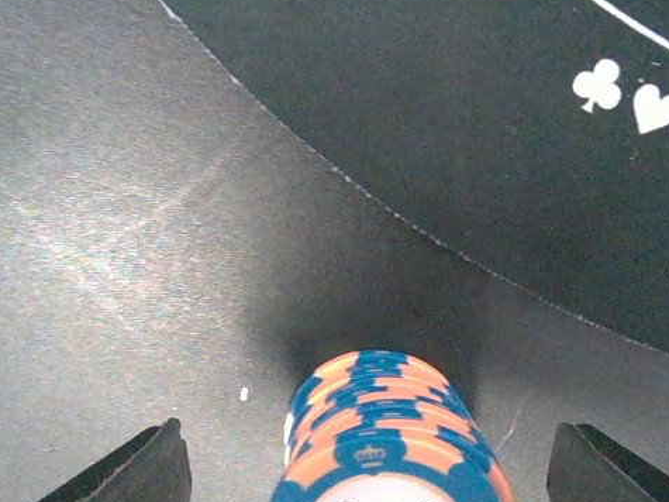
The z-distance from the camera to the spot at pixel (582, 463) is 8.0 centimetres.
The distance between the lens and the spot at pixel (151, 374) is 12.3 centimetres.
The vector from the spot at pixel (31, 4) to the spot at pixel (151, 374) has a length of 7.8 centimetres.
